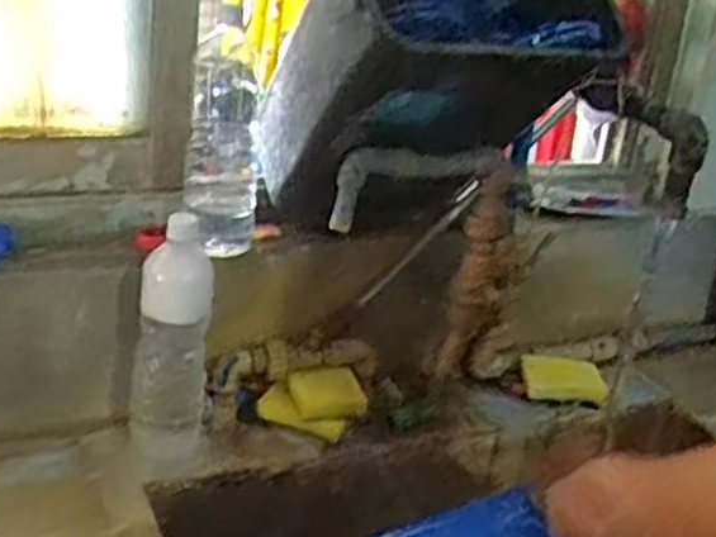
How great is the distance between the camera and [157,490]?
1.103 metres

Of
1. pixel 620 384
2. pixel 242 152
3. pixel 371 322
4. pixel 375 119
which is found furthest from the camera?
pixel 620 384

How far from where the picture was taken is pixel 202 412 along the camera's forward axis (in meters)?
1.192

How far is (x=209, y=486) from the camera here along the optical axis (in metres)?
1.097

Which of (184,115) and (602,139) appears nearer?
(184,115)

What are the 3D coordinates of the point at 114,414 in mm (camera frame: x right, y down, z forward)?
(-284, 171, 1153)

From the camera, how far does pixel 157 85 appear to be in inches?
44.78

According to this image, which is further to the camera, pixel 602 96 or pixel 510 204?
pixel 510 204

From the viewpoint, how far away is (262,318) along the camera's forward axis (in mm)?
1220

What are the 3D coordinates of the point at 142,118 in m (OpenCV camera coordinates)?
(-0.249, -0.174, 1.142)

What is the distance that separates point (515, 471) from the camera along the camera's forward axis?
54.41 inches

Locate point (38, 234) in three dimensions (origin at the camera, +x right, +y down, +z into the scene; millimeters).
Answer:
(-365, -38, 1128)

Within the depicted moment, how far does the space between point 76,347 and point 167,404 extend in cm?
12.2

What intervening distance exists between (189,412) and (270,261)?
20.3 cm

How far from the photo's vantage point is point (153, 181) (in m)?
1.173

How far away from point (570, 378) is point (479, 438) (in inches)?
7.46

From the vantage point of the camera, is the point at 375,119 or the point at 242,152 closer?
the point at 375,119

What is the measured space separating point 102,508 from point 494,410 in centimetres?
59.2

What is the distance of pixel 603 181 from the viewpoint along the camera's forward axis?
153.0 centimetres

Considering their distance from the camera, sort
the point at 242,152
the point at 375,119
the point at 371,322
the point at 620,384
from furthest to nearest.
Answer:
the point at 620,384 → the point at 371,322 → the point at 242,152 → the point at 375,119

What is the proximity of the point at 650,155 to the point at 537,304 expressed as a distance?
338mm

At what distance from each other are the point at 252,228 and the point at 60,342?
0.831 feet

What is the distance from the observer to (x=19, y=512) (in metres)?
1.020
